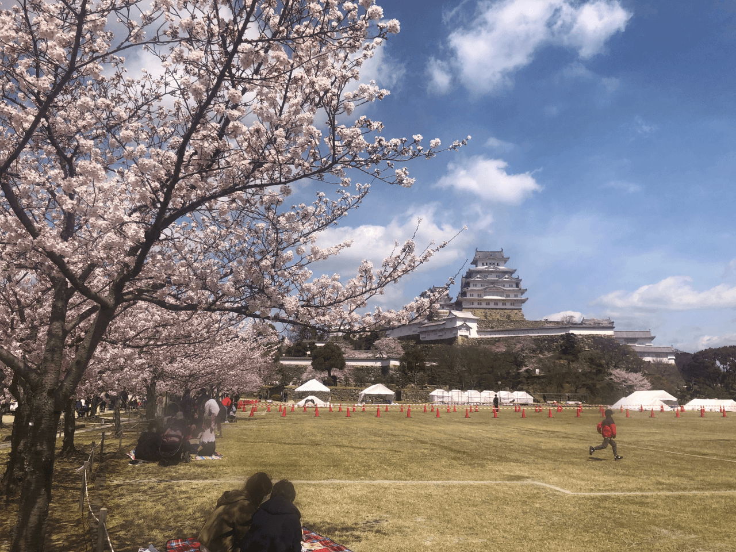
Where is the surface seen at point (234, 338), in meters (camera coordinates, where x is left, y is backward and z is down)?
(6.76, -24.30, 3.17)

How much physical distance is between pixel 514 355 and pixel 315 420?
50256mm

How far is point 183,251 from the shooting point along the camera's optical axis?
259 inches

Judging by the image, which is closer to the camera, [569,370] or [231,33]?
[231,33]

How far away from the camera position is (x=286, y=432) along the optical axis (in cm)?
2052

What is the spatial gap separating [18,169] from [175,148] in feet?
7.97

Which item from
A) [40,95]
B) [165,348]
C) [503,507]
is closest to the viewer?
[40,95]

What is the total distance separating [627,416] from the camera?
34.6 m

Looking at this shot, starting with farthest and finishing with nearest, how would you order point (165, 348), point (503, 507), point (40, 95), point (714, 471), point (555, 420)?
point (555, 420) → point (165, 348) → point (714, 471) → point (503, 507) → point (40, 95)

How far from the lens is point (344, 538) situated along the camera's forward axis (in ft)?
21.2

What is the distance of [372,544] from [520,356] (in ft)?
234

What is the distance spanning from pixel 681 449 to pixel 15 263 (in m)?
19.2

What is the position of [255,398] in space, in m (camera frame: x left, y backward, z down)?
(14.65, -62.03, 15.91)

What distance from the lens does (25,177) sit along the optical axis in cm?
562

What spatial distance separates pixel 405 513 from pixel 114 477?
259 inches

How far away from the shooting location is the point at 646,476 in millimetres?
10922

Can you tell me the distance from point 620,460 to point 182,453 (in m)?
11.7

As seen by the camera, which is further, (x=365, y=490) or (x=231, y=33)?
(x=365, y=490)

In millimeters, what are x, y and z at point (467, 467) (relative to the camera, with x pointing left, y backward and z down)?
(-2495, -11969, 4796)

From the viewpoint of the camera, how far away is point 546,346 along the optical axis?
76062 millimetres

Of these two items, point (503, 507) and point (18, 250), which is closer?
point (18, 250)

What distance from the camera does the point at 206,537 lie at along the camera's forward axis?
4.88 meters

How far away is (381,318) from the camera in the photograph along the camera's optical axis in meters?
7.18
